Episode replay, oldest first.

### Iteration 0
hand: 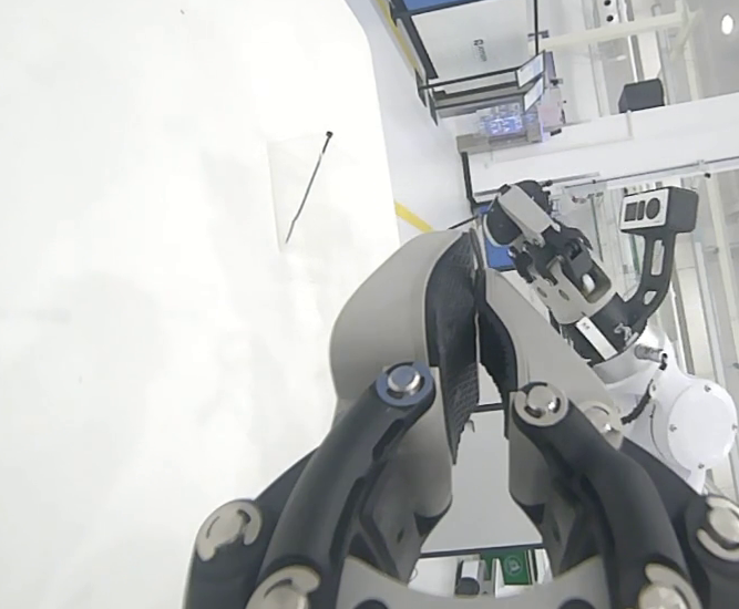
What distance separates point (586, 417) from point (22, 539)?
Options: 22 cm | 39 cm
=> 22 cm
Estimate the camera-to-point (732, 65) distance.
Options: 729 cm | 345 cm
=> 345 cm
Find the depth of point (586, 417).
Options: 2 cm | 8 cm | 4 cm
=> 8 cm

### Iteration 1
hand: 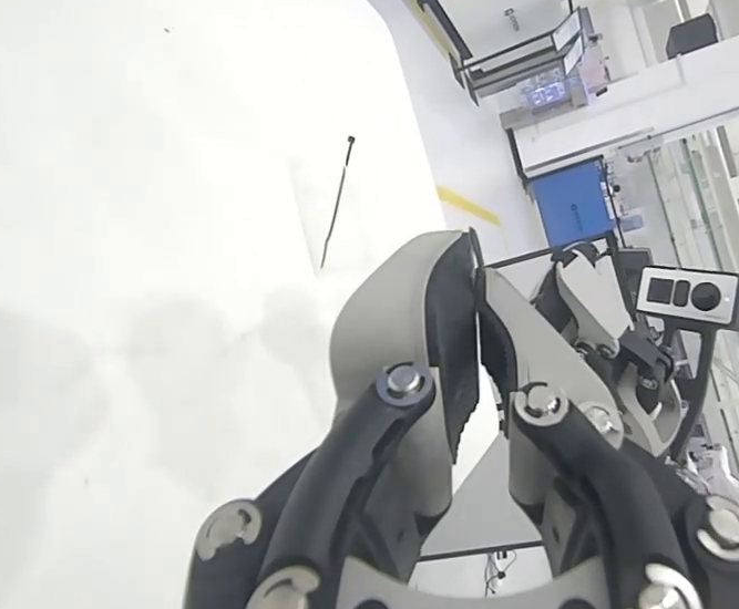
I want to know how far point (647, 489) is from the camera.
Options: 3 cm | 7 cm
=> 7 cm
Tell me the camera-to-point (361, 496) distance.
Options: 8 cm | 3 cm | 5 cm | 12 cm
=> 8 cm
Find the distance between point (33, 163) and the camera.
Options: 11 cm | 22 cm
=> 22 cm
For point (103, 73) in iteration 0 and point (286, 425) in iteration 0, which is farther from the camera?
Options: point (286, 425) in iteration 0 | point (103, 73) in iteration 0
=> point (286, 425) in iteration 0
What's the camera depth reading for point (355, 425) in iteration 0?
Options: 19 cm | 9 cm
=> 9 cm
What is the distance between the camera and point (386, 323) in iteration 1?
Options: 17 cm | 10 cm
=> 10 cm
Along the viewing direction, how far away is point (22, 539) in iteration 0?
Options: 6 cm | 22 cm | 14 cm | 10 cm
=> 22 cm
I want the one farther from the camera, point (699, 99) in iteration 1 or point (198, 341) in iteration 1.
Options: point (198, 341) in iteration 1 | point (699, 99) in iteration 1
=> point (699, 99) in iteration 1
